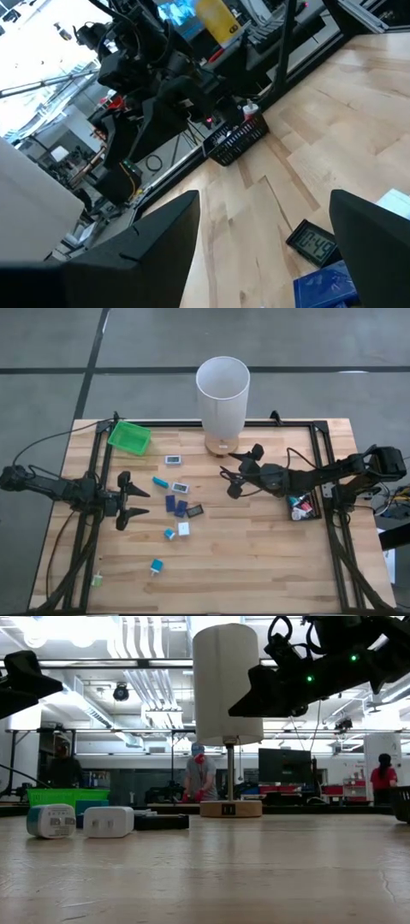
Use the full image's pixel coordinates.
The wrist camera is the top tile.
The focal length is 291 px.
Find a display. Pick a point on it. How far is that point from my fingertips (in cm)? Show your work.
Where the fingertips would meet: at (266, 200), depth ≈ 11.0 cm
Display: at (313, 243), depth ≈ 28.8 cm
Ahead = object depth - fingertip depth = 28.8 - 11.0 = 17.8 cm
Right of the fingertips ≈ 6.4 cm
Down from the fingertips ≈ 7.5 cm
Distance = √(ahead² + right² + down²) = √(17.8² + 6.4² + 7.5²) = 20.3 cm
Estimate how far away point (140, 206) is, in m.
0.787
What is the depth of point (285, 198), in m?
0.399
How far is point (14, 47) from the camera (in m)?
3.416
